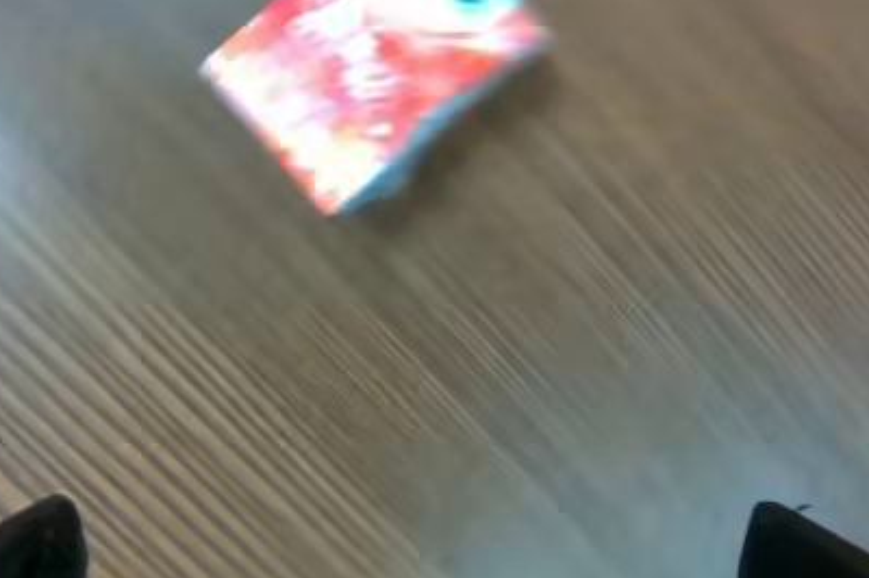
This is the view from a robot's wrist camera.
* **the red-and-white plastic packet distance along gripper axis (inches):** 4.2
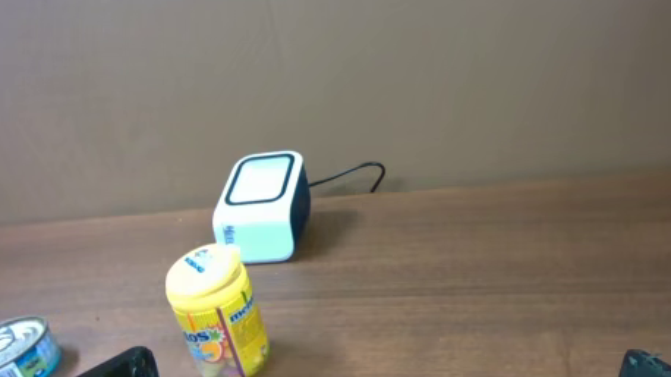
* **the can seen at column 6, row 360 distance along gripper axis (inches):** 8.4
